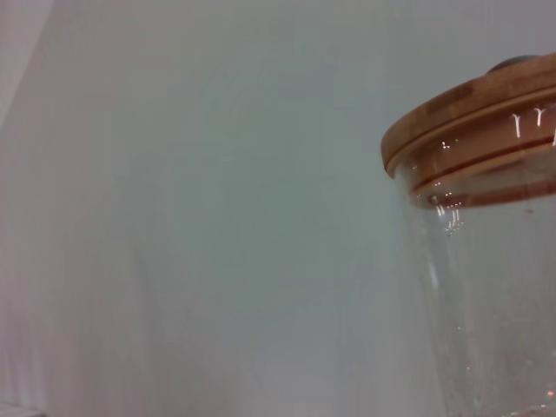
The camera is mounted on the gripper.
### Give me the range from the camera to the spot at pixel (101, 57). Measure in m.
Roughly 0.873 m.

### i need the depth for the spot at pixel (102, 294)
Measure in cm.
90.2 cm.

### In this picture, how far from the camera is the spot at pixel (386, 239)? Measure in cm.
Depth: 42.8 cm.

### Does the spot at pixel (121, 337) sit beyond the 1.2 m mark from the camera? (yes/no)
no

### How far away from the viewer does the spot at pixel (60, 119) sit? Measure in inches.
It's about 41.3 in away.

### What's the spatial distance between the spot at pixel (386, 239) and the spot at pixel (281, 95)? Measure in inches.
7.2 in or so.

